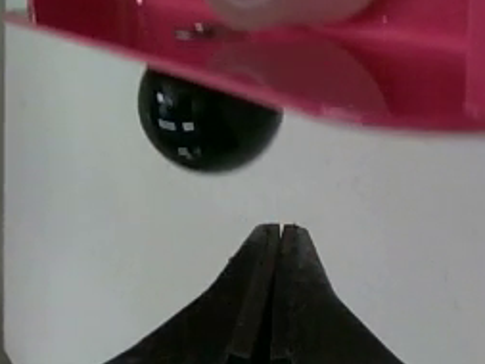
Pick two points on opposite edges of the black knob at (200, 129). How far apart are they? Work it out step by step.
True size ≈ 2.7 cm
Edge pixels: (139, 109), (262, 150)
Size in pixels = sqrt((262 - 139)^2 + (150 - 109)^2) = 130 px
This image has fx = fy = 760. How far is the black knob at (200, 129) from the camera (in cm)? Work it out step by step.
Distance = focal length * true size / size in pixels = 760 * 2.7 / 130 = 15.8 cm
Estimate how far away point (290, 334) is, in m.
0.090
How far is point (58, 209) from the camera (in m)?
0.512
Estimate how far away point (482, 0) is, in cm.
9.6
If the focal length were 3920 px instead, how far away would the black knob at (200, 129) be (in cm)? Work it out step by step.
Distance = focal length * true size / size in pixels = 3920 * 2.7 / 130 = 81.4 cm
